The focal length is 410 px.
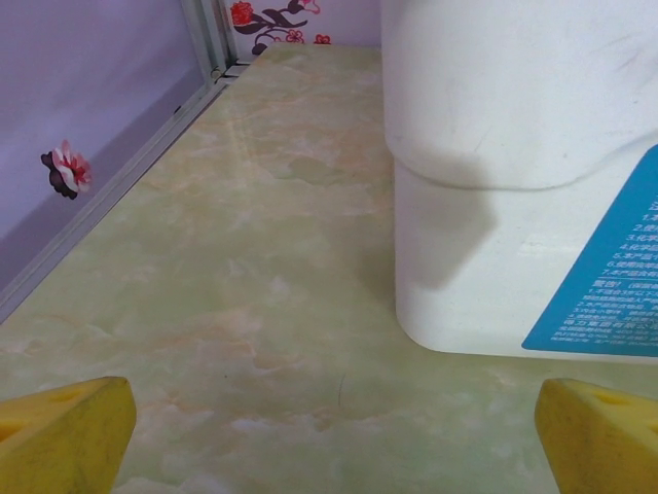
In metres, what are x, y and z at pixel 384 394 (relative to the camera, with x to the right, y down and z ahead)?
(0.023, 0.062, 0.170)

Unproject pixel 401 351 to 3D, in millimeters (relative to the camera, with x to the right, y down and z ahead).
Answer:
(33, 47, 182)

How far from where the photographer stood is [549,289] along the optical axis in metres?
0.127

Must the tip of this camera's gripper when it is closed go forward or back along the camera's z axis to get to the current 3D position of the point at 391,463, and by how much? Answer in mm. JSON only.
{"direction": "forward", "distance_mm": 56}

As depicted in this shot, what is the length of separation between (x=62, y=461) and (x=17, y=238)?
0.919 feet

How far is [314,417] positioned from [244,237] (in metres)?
0.114

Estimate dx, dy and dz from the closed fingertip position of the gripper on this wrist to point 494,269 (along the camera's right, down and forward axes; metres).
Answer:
(0.049, -0.023, 0.027)

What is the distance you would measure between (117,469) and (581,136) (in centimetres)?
12.2

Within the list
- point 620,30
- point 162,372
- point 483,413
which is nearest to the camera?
point 620,30

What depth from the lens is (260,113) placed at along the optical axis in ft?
1.105

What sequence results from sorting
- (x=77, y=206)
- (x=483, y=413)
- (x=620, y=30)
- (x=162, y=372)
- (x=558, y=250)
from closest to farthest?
(x=620, y=30), (x=558, y=250), (x=483, y=413), (x=162, y=372), (x=77, y=206)

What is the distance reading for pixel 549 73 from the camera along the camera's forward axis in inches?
2.89

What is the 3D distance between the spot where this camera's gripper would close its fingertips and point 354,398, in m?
0.082

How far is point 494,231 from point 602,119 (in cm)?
3.7

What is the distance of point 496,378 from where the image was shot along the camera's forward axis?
171 millimetres

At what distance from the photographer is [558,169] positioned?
9.1 cm

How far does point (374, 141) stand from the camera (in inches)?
11.69

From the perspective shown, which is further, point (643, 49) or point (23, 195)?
point (23, 195)

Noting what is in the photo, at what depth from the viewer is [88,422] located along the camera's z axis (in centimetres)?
7.6

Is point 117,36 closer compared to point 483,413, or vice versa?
point 483,413

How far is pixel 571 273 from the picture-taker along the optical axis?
0.391 feet

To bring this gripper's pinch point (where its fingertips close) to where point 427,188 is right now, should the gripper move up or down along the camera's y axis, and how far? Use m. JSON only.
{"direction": "up", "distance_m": 0.045}

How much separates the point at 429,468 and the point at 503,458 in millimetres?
28

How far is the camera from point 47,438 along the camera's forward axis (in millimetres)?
65

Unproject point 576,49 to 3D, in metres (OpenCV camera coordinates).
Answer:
(0.043, -0.034, 0.069)

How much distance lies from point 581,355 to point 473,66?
13.7 centimetres
